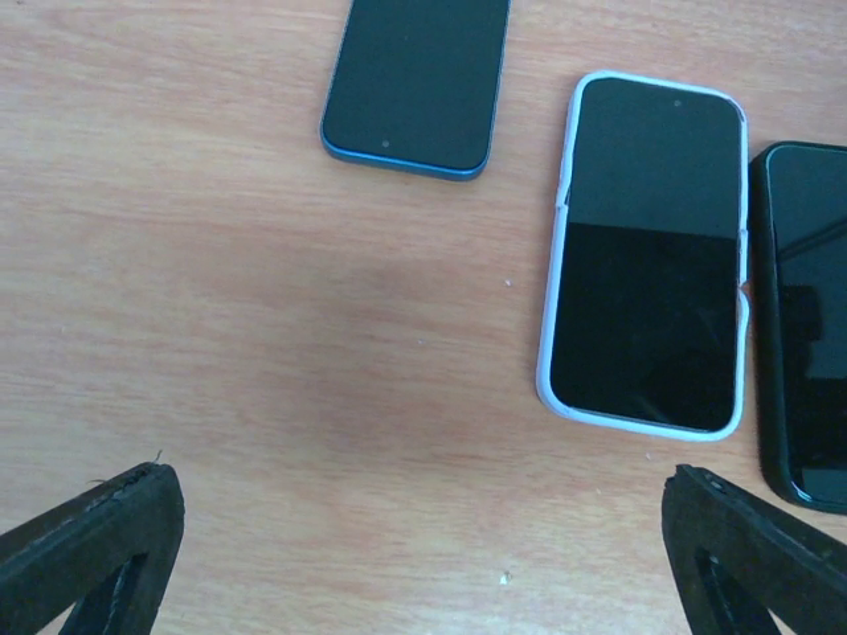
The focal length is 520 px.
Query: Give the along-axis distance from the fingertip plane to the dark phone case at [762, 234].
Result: Around 135 mm.
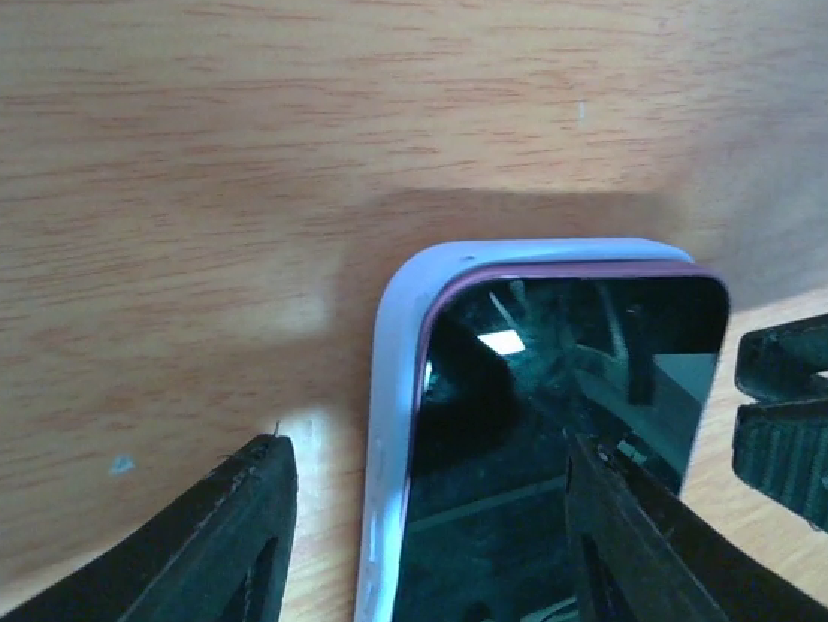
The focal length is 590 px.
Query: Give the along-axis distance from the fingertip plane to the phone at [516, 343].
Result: Around 12 mm.
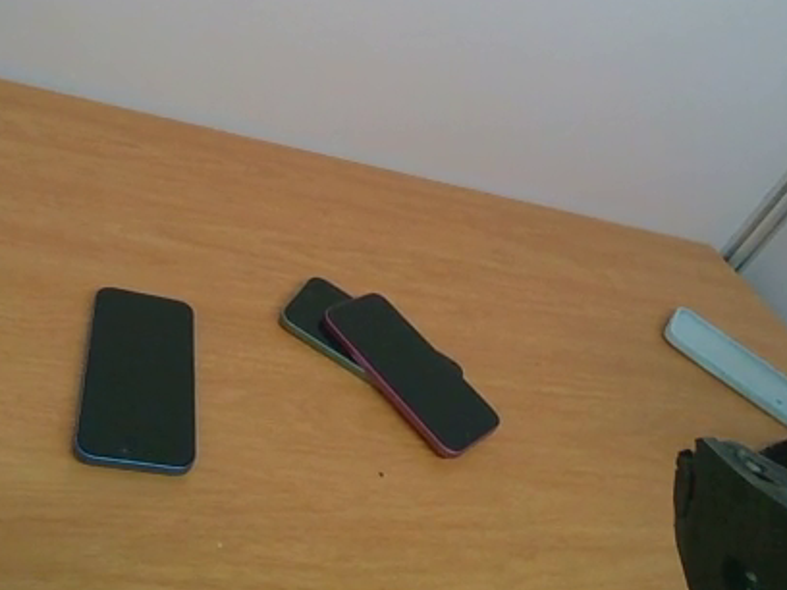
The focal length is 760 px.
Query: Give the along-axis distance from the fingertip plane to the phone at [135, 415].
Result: Around 284 mm.
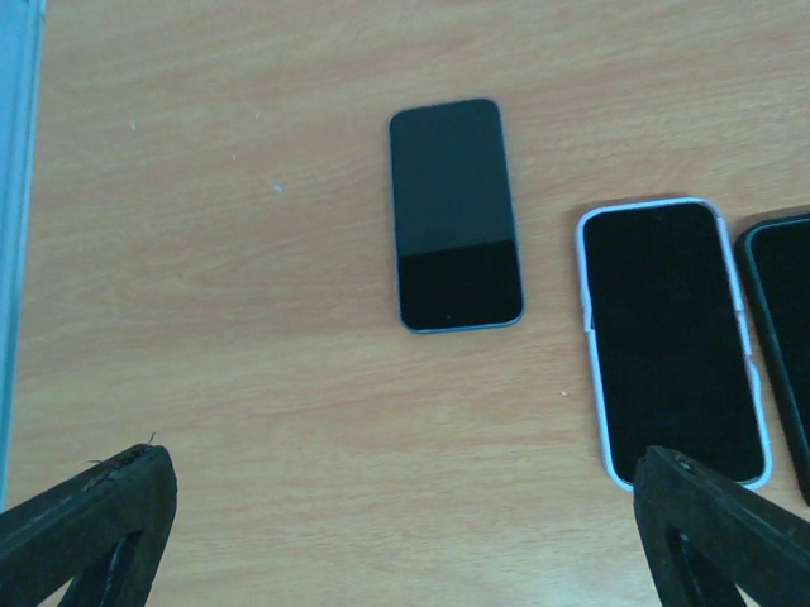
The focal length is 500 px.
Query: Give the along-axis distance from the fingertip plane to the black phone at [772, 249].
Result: Around 173 mm.
